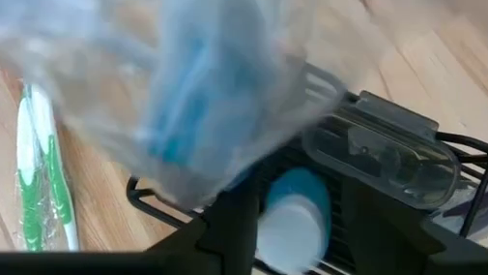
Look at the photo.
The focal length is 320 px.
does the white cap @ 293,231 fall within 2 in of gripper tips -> yes
